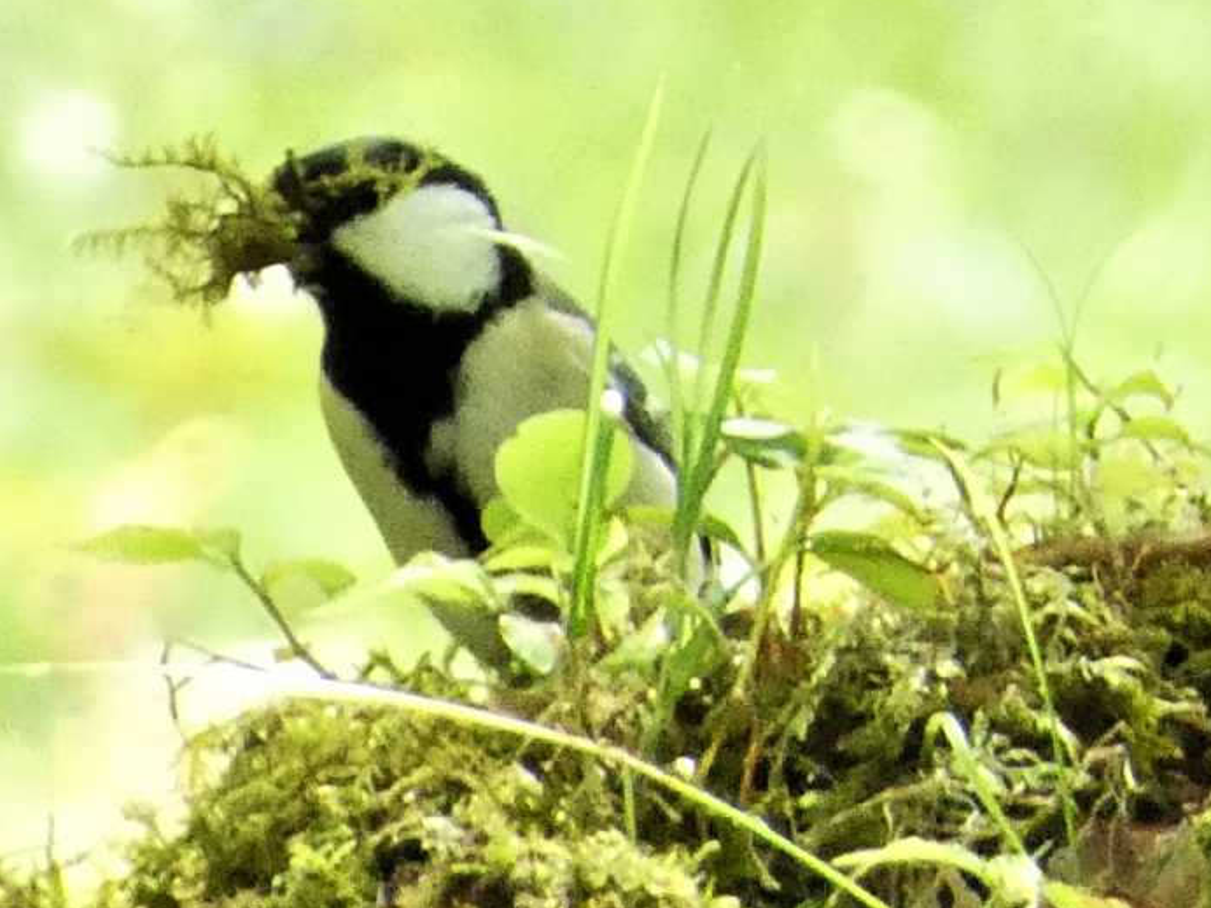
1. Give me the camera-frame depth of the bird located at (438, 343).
0.602 m
